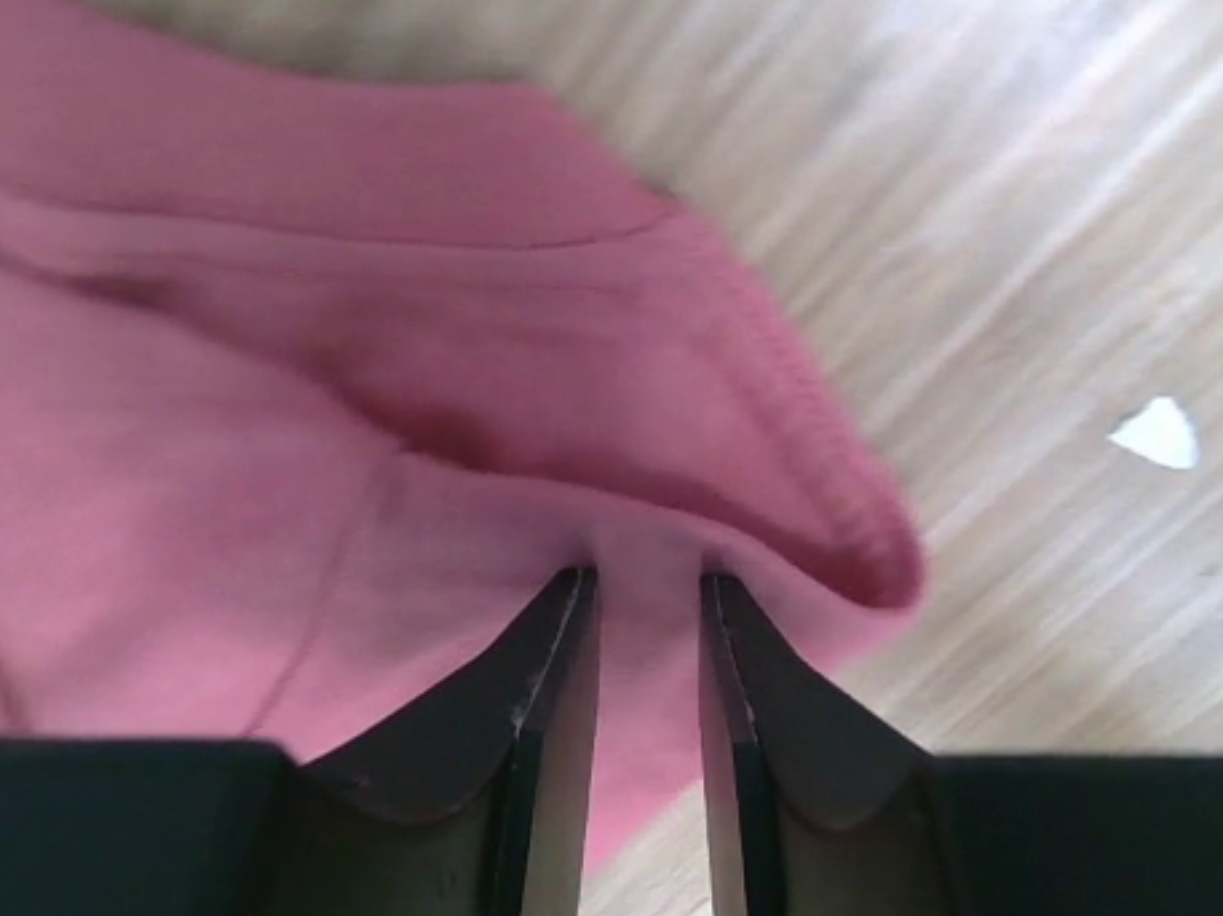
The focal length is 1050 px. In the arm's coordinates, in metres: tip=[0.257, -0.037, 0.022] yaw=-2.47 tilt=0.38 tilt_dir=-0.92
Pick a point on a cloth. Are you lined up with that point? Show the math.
Cloth: pixel (226, 378)
Going straight down, the gripper lands at: (643, 574)
Offset right in the image ~ -0.056 m
Offset up in the image ~ 0.031 m
Image right, in the arm's axes = (cos(yaw), sin(yaw)) = (cos(-2.47), sin(-2.47)) = (-0.783, -0.622)
Image up, in the arm's axes = (-sin(yaw), cos(yaw)) = (0.622, -0.783)
Move = offset right * image right + offset up * image up = -0.056 * (-0.783, -0.622) + 0.031 * (0.622, -0.783) = (0.063, 0.011) m
Target = tip + move = (0.257, -0.037) + (0.063, 0.011) = (0.320, -0.026) m
Distance to move = sqrt(0.063**2 + 0.011**2) = 0.064 m
Lined up (within 0.02 m)? 0.064 >= 0.02, so no
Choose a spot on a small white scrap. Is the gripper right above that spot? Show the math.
Small white scrap: pixel (1160, 437)
Going straight down, the gripper lands at: (643, 574)
Offset right in the image ~ 0.076 m
Offset up in the image ~ 0.020 m
Image right, in the arm's axes = (cos(yaw), sin(yaw)) = (cos(-2.47), sin(-2.47)) = (-0.783, -0.622)
Image up, in the arm's axes = (-sin(yaw), cos(yaw)) = (0.622, -0.783)
Move = offset right * image right + offset up * image up = 0.076 * (-0.783, -0.622) + 0.020 * (0.622, -0.783) = (-0.047, -0.063) m
Target = tip + move = (0.257, -0.037) + (-0.047, -0.063) = (0.210, -0.100) m
Distance to move = sqrt((-0.047)**2 + (-0.063)**2) = 0.079 m
Lined up (within 0.02 m)? 0.079 >= 0.02, so no
